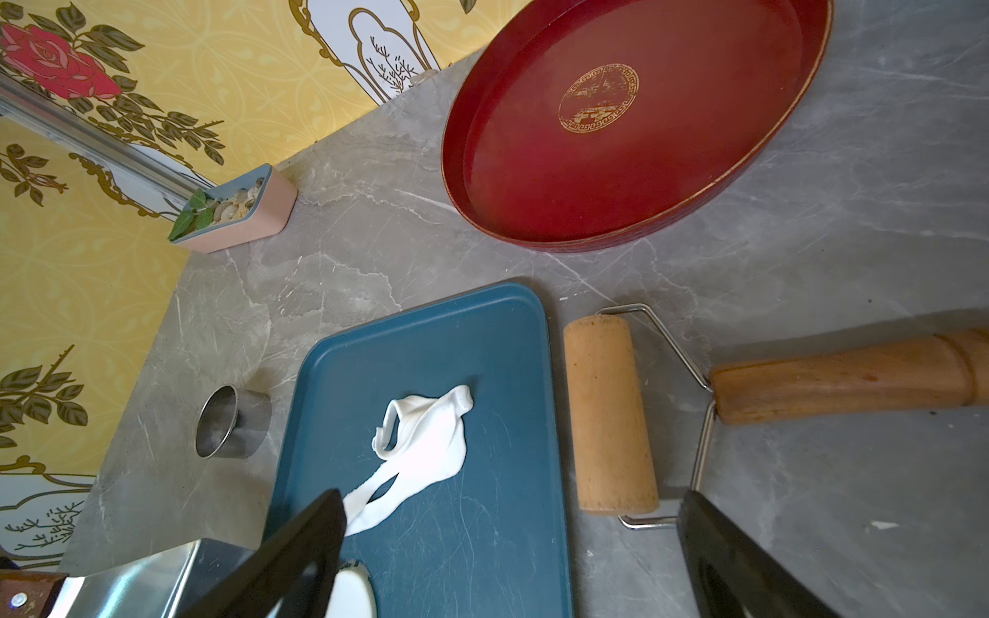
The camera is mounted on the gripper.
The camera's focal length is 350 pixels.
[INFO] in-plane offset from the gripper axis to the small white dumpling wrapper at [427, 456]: Left 57 millimeters, then down 112 millimeters
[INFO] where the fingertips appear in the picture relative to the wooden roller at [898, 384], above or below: Below
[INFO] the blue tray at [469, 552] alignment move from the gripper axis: Left 24 millimeters, then down 139 millimeters
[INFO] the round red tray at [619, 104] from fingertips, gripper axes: Right 94 millimeters, then up 102 millimeters, then forward 273 millimeters
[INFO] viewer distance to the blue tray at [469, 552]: 221 millimeters
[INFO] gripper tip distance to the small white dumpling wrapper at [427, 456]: 172 millimeters
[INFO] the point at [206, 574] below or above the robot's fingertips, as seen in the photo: Below
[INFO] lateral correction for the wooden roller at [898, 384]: Right 160 millimeters
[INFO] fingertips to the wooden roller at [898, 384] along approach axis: 53 millimeters
